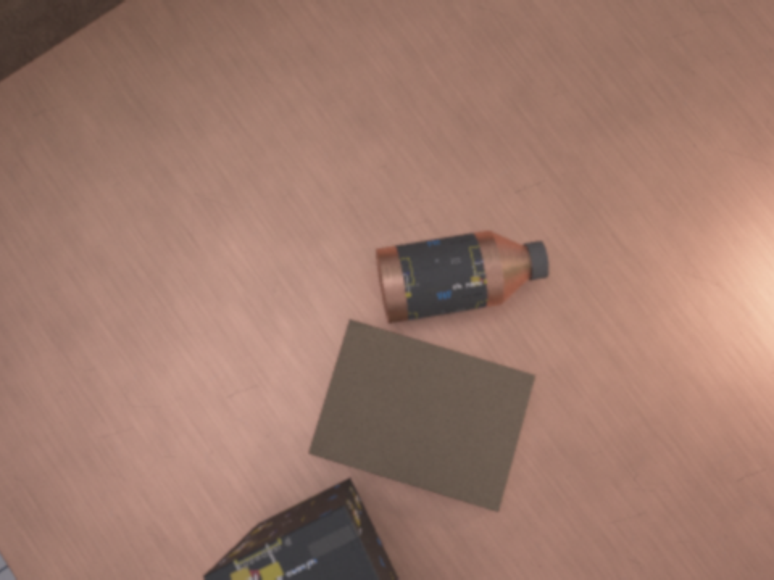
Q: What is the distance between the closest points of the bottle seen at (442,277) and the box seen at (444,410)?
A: 0.2 inches
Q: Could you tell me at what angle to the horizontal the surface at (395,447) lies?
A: 0 degrees
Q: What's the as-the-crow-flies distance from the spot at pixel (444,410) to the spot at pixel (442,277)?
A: 4.0 inches
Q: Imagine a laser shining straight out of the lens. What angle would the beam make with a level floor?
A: 81 degrees
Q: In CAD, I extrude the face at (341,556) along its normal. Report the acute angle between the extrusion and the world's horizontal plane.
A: 90 degrees
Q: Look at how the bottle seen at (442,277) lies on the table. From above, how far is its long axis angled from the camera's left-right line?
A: 10 degrees
